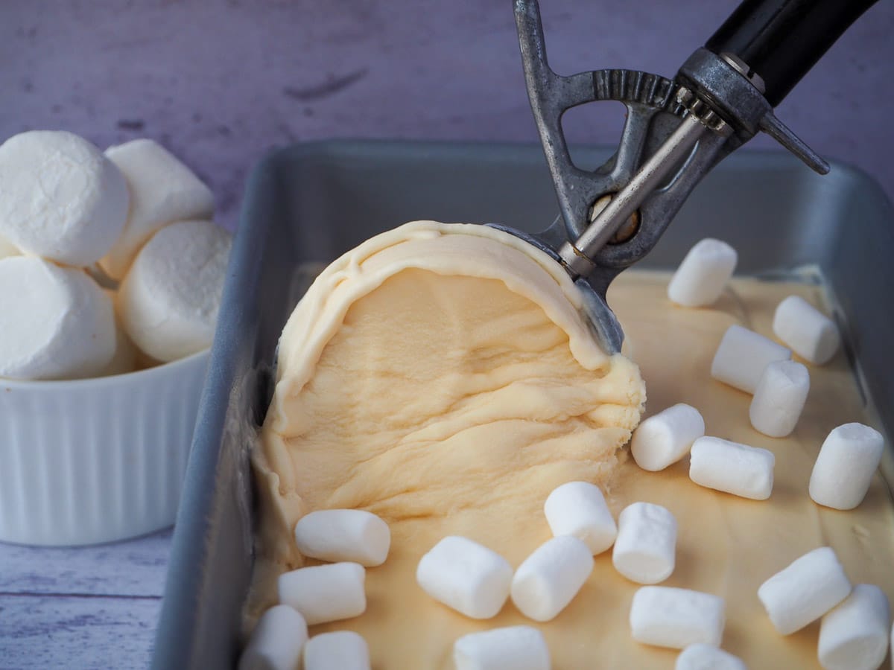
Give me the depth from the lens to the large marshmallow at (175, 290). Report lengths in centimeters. 33.1
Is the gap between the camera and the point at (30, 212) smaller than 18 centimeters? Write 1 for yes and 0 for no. 0
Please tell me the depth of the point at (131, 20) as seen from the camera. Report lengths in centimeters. 38.2
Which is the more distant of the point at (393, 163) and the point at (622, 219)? point at (393, 163)
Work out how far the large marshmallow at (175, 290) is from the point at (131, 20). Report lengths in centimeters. 8.4
